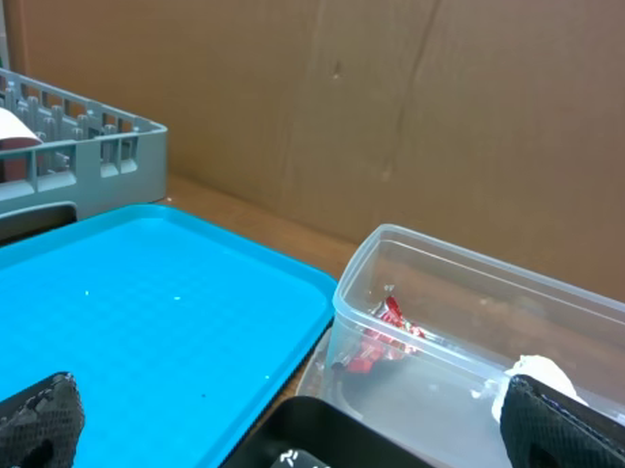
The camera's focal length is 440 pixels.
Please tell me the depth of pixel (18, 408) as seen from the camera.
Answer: 7.2 cm or so.
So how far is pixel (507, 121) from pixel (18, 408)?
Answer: Just about 56.4 cm.
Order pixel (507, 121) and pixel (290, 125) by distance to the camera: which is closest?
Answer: Pixel (507, 121) is nearer.
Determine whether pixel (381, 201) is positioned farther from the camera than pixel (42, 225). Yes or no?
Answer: yes
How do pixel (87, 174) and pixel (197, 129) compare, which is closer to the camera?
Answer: Pixel (87, 174) is closest.
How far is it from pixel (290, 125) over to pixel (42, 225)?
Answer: Around 34.9 cm.
